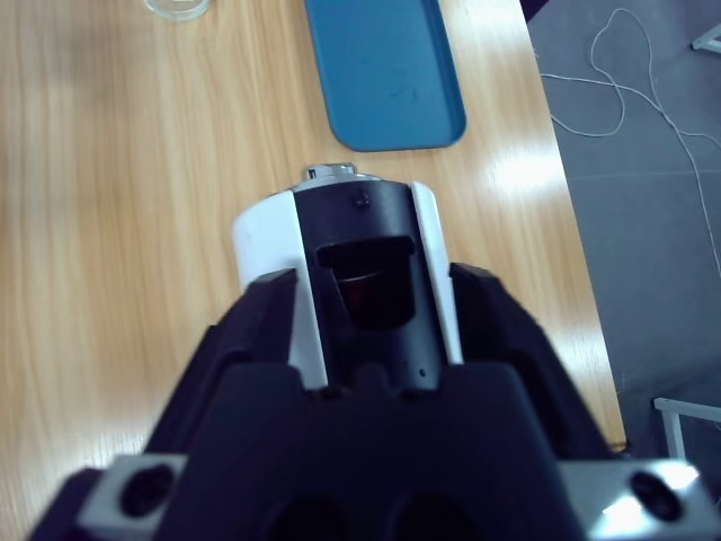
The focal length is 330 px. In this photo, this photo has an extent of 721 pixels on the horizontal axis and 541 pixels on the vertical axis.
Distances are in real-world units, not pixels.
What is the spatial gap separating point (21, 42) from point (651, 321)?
1991 millimetres

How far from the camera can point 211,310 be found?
0.31m

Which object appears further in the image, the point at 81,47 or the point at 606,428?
the point at 606,428

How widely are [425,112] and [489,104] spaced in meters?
0.10

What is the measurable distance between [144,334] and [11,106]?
23.9 centimetres

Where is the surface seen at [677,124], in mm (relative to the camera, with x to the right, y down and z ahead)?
(1578, -831, 1664)

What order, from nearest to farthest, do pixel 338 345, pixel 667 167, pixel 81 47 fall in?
pixel 338 345, pixel 81 47, pixel 667 167

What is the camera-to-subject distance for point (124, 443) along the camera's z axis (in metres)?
0.28

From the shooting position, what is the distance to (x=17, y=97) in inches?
11.22

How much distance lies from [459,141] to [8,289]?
1.535 ft

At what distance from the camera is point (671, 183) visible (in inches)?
62.78

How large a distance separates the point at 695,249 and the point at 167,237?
7.171 feet

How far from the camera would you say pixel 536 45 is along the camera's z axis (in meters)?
1.46

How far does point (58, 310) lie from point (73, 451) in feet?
0.39

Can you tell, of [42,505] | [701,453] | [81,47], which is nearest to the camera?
[42,505]

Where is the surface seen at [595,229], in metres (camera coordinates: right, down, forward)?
(0.963, -0.244, 1.424)

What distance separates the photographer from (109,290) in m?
0.29

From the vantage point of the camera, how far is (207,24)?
0.34 m

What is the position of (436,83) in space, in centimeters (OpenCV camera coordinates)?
(8.1, -24.5, 40.4)

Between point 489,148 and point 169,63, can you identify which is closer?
point 169,63

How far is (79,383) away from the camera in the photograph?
10.89 inches

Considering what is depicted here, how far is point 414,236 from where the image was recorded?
0.13m

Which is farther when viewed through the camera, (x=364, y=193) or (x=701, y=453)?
(x=701, y=453)
